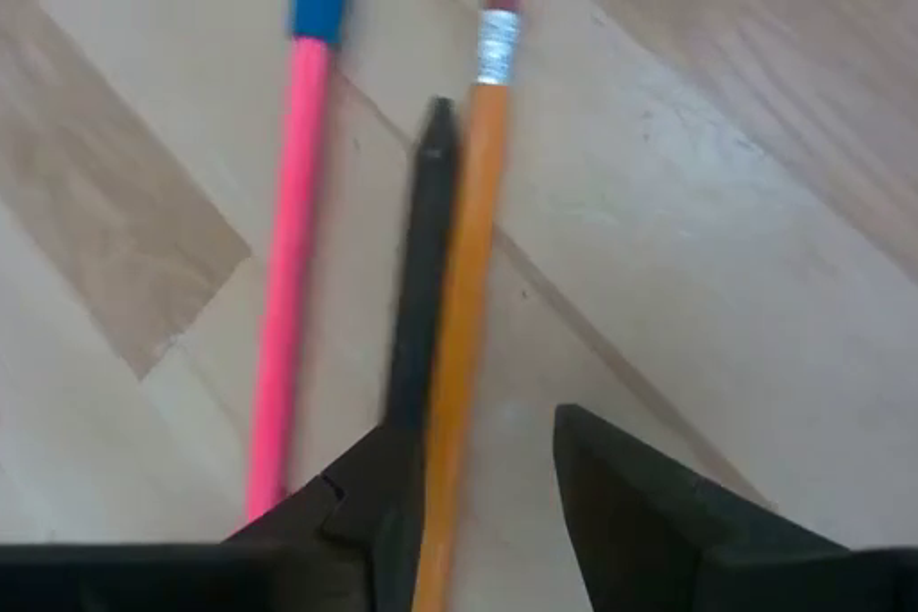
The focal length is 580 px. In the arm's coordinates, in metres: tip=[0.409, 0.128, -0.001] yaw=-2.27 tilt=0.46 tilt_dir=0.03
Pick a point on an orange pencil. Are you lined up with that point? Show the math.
Orange pencil: pixel (469, 305)
Where the gripper would land: (503, 414)
Gap right in the picture ≈ -0.006 m
Gap up in the picture ≈ 0.023 m
Picture right, in the arm's axes = (cos(yaw), sin(yaw)) = (cos(-2.27), sin(-2.27)) = (-0.644, -0.765)
Picture up, in the arm's axes = (-sin(yaw), cos(yaw)) = (0.765, -0.644)
Move = gap right × picture right + gap up × picture up = -0.006 × (-0.644, -0.765) + 0.023 × (0.765, -0.644) = (0.021, -0.010) m
Goal = tip + move = (0.409, 0.128) + (0.021, -0.010) = (0.430, 0.118) m
Distance to move = √(0.021² + (-0.010)²) = 0.023 m
Lined up (within 0.02 m)? 0.023 ≥ 0.02, so no
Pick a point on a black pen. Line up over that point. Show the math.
Black pen: pixel (430, 253)
Where the gripper would land: (503, 414)
Gap right in the picture ≈ -0.015 m
Gap up in the picture ≈ 0.033 m
Picture right, in the arm's axes = (cos(yaw), sin(yaw)) = (cos(-2.27), sin(-2.27)) = (-0.644, -0.765)
Picture up, in the arm's axes = (-sin(yaw), cos(yaw)) = (0.765, -0.644)
Move = gap right × picture right + gap up × picture up = -0.015 × (-0.644, -0.765) + 0.033 × (0.765, -0.644) = (0.035, -0.010) m
Goal = tip + move = (0.409, 0.128) + (0.035, -0.010) = (0.444, 0.118) m
Distance to move = √(0.035² + (-0.010)²) = 0.036 m
Lined up before moving (within 0.02 m)? 0.036 ≥ 0.02, so no
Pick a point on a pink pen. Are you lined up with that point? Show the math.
Pink pen: pixel (289, 269)
Where the gripper would land: (503, 414)
Gap right in the picture ≈ -0.048 m
Gap up in the picture ≈ 0.030 m
Picture right, in the arm's axes = (cos(yaw), sin(yaw)) = (cos(-2.27), sin(-2.27)) = (-0.644, -0.765)
Picture up, in the arm's axes = (-sin(yaw), cos(yaw)) = (0.765, -0.644)
Move = gap right × picture right + gap up × picture up = -0.048 × (-0.644, -0.765) + 0.030 × (0.765, -0.644) = (0.054, 0.017) m
Goal = tip + move = (0.409, 0.128) + (0.054, 0.017) = (0.463, 0.145) m
Distance to move = √(0.054² + 0.017²) = 0.057 m
Lined up (within 0.02 m)? 0.057 ≥ 0.02, so no
